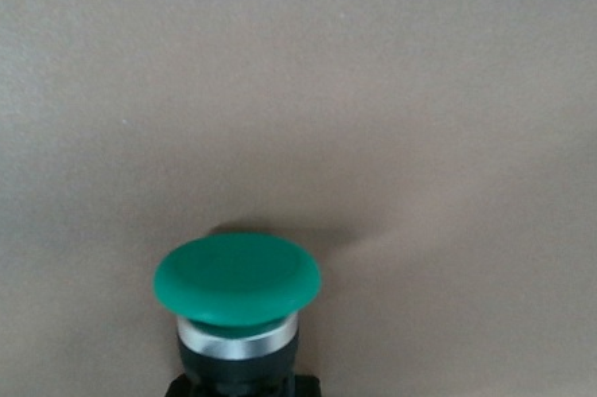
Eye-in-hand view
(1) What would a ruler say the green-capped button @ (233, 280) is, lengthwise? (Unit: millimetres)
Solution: ~38 mm
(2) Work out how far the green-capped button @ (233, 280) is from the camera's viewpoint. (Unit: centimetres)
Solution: ~11.9 cm
